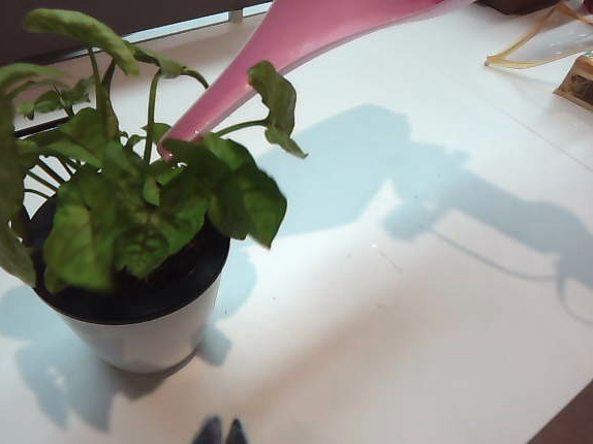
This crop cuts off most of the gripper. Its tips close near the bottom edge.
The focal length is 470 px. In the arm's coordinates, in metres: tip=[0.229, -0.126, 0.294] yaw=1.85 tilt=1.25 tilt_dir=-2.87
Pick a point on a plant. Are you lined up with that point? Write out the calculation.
Plant: pixel (117, 205)
Going straight down, the gripper lands: below the picture
Offset right in the picture ≈ -0.064 m
Offset up in the picture ≈ 0.128 m
Picture right, in the arm's axes = (cos(yaw), sin(yaw)) = (cos(1.85), sin(1.85)) = (-0.276, 0.961)
Picture up, in the arm's axes = (-sin(yaw), cos(yaw)) = (-0.961, -0.276)
Move = offset right * picture right + offset up * picture up = -0.064 * (-0.276, 0.961) + 0.128 * (-0.961, -0.276) = (-0.105, -0.097) m
Goal = tip + move = (0.229, -0.126) + (-0.105, -0.097) = (0.124, -0.223) m
Length of the move = sqrt((-0.105)^2 + (-0.097)^2) = 0.143 m
Lined up (within 0.02 m)? 0.143 >= 0.02, so no
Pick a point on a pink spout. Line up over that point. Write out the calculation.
Pink spout: pixel (231, 86)
Going straight down, the gripper lands: below the picture
Offset right in the picture ≈ -0.018 m
Offset up in the picture ≈ 0.238 m
Picture right, in the arm's axes = (cos(yaw), sin(yaw)) = (cos(1.85), sin(1.85)) = (-0.276, 0.961)
Picture up, in the arm's axes = (-sin(yaw), cos(yaw)) = (-0.961, -0.276)
Move = offset right * picture right + offset up * picture up = -0.018 * (-0.276, 0.961) + 0.238 * (-0.961, -0.276) = (-0.224, -0.083) m
Goal = tip + move = (0.229, -0.126) + (-0.224, -0.083) = (0.005, -0.209) m
Length of the move = sqrt((-0.224)^2 + (-0.083)^2) = 0.239 m
Lined up already (within 0.02 m)? 0.239 >= 0.02, so no
